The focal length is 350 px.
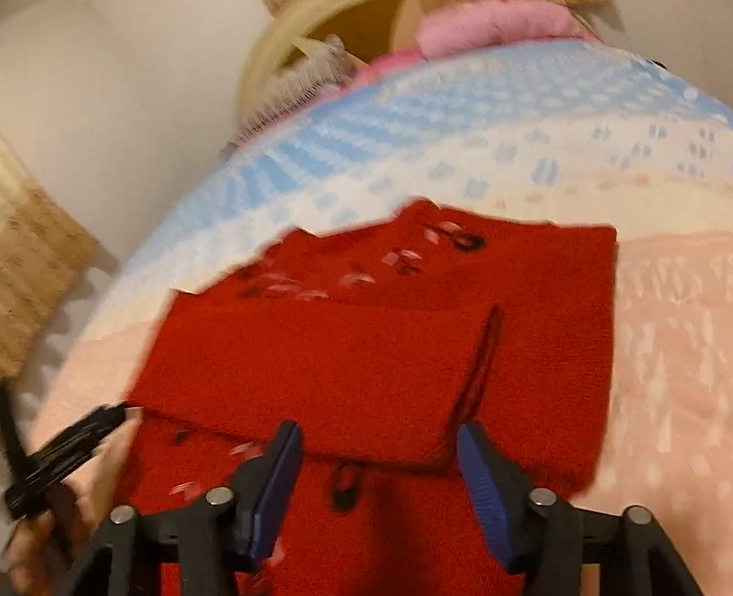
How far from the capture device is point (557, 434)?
121 mm

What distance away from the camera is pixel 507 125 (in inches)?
14.30

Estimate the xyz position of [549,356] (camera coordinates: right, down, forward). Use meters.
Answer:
(0.088, 0.026, 0.150)

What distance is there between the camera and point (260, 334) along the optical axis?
25.4cm

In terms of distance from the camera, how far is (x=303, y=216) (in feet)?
1.364

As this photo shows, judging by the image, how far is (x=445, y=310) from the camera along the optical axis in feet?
0.660

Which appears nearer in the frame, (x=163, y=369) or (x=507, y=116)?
(x=163, y=369)

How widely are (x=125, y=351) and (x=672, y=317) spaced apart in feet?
2.119

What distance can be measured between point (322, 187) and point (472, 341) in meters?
0.351

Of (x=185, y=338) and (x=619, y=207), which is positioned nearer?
(x=619, y=207)

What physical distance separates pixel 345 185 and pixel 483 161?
0.569 ft

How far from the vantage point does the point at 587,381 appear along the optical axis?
0.428 feet

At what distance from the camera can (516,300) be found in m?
0.186

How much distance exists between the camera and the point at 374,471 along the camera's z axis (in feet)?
0.498

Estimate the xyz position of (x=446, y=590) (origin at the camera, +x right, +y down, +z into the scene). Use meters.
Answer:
(0.031, 0.112, 0.097)

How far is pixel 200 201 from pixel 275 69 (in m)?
1.095

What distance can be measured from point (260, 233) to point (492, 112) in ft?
1.184

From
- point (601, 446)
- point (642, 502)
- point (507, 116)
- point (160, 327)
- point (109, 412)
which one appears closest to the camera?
point (642, 502)

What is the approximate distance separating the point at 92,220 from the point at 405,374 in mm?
2079

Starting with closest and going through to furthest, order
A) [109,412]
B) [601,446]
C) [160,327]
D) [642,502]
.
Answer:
1. [642,502]
2. [601,446]
3. [109,412]
4. [160,327]

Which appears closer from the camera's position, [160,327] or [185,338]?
[185,338]

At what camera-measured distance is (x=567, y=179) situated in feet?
0.808

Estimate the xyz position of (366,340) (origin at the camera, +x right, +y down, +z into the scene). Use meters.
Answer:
(0.000, 0.025, 0.203)
